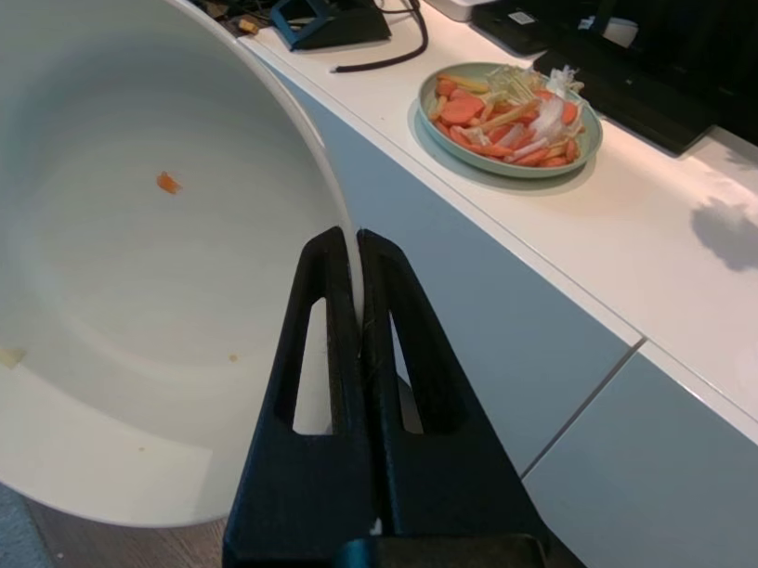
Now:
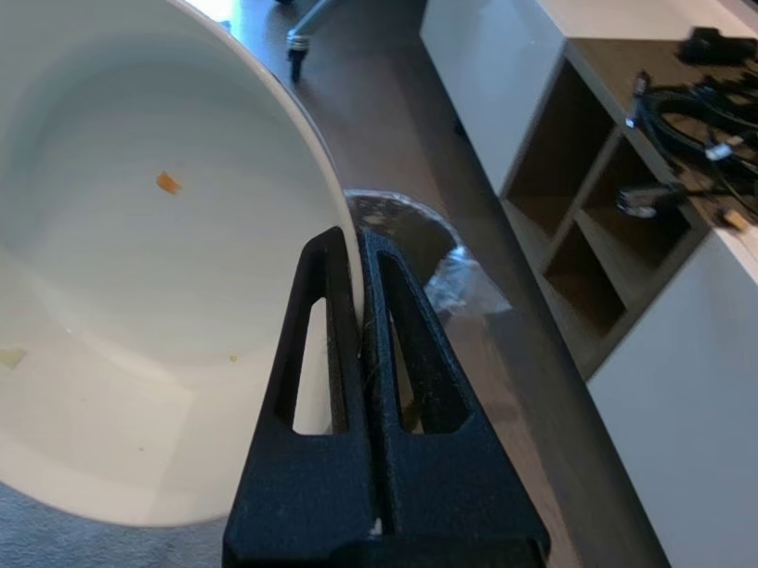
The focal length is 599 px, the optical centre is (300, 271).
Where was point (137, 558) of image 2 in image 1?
[6, 534]
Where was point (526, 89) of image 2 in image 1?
hidden
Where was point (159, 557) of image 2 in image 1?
[28, 528]
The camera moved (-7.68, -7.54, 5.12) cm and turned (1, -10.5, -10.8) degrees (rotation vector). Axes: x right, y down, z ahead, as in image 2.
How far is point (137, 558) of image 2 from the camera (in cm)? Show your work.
Match in image 1: (6, 534)
Lens distortion: small
Without the rotation = (6, 534) rotated by (-1, 10.5, 10.8) degrees = (90, 480)
Shift in y = 480 - 558 = -78 px
Pixels from centre = 480 - 271 = 209 px
Depth = (focal length × move down - pixels from centre × move ahead) / shift = (599 × (-7.54) - 209 × 5.12) / (-78) = (-4516.46 - 1070.08) / (-78) = -5586.54 / (-78) = 71.6 cm
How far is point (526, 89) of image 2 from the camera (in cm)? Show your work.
Match in image 1: hidden, so can't triangulate
Estimated depth ≈ 95.9 cm
